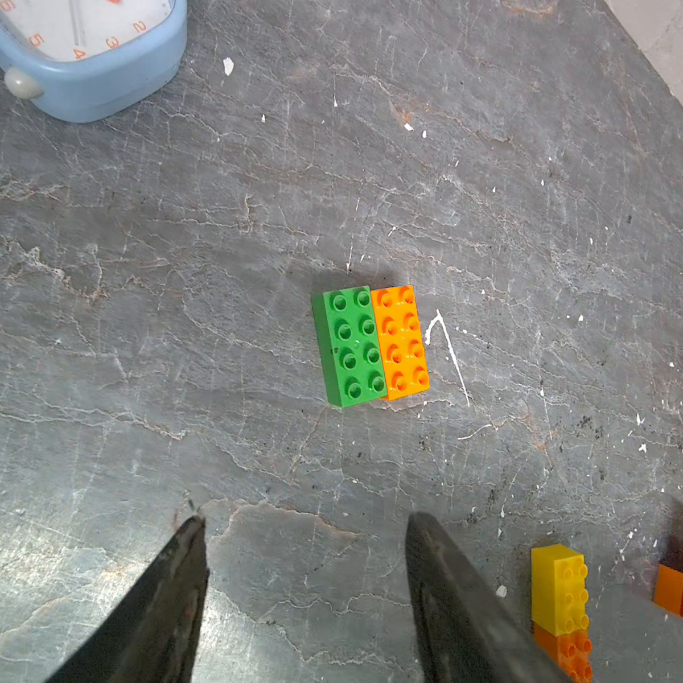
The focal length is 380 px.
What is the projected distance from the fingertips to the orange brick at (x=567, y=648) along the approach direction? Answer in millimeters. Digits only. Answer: 80
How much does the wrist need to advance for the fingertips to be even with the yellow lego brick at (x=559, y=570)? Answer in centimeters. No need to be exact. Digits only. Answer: 11
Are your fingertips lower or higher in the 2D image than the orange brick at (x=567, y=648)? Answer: higher
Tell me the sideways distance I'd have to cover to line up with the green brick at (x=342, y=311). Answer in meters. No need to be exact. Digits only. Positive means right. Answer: 0.02
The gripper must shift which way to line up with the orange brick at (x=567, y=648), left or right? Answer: right
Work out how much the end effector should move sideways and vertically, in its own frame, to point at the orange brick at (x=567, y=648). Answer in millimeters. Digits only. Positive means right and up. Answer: [179, -220]
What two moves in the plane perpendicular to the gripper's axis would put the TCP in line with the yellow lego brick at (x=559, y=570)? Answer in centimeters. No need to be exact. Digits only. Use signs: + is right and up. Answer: [18, -18]
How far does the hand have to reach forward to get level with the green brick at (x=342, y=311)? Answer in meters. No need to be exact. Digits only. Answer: 0.14
